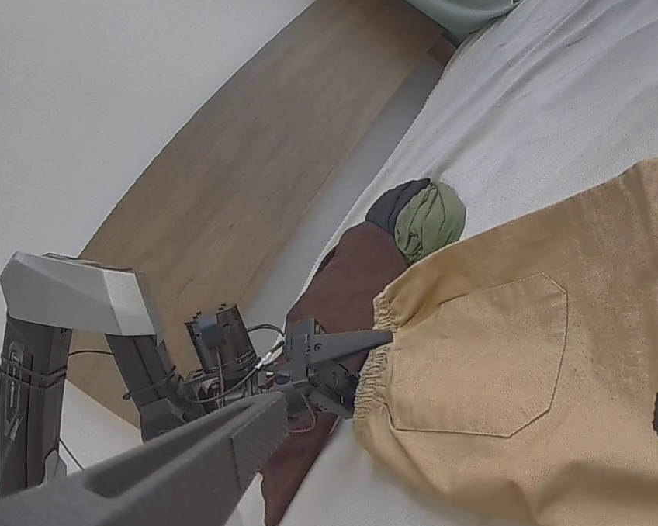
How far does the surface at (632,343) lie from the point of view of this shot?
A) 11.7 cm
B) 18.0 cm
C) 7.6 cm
B) 18.0 cm

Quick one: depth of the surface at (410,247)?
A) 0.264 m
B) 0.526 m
B) 0.526 m

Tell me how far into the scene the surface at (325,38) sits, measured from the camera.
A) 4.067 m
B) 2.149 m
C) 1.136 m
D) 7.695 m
C) 1.136 m

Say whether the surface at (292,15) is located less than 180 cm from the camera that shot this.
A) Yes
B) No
A) Yes

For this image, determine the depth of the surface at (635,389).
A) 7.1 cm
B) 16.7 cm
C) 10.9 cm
B) 16.7 cm

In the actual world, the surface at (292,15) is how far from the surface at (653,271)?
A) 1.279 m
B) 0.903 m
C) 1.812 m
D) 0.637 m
A) 1.279 m

